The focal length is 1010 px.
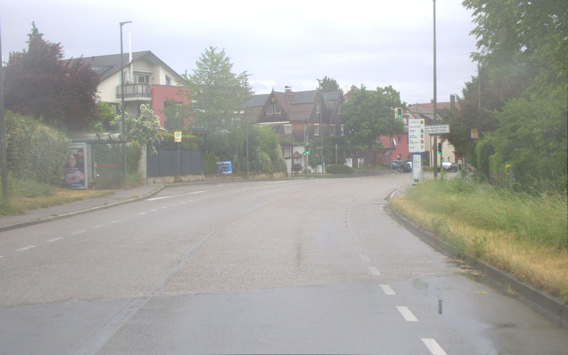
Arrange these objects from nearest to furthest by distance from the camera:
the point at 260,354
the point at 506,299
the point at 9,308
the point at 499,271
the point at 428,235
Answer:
the point at 260,354 → the point at 9,308 → the point at 506,299 → the point at 499,271 → the point at 428,235

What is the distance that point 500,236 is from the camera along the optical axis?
16.8 m

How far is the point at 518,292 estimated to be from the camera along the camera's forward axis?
12.1 meters

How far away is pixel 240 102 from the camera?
7938cm

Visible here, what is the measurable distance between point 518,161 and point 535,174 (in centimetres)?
837

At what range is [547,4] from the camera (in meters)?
25.0

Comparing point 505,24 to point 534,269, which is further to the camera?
point 505,24

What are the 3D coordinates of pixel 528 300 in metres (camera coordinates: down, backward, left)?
(1.43, -11.54, -2.80)

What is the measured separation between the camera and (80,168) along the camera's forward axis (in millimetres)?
44568

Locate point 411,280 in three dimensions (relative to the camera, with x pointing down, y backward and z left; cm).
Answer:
(141, -1346, -171)

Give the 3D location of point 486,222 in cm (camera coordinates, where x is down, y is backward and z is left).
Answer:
(93, -1951, -393)

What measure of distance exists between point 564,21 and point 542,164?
1026 centimetres

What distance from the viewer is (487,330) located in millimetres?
9356

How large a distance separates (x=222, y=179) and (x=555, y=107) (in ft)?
121

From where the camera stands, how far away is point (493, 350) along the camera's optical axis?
8479mm

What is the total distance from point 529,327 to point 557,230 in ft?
16.4

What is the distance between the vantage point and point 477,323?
993 cm

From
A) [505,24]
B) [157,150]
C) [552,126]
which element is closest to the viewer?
[505,24]

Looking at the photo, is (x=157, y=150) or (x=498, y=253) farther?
(x=157, y=150)

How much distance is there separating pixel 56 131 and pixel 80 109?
5.24 m

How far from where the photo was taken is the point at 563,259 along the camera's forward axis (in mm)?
12977

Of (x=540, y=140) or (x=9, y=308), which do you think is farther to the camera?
(x=540, y=140)

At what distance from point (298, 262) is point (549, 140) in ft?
70.4
